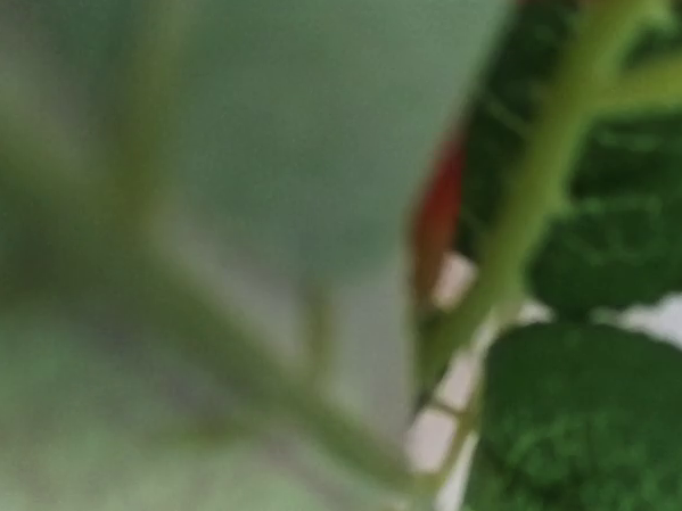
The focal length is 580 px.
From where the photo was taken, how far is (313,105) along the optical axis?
0.112 ft

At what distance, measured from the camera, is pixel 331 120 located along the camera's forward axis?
1.36 inches

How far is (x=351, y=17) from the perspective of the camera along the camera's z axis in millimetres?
31

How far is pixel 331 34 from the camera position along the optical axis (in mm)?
31
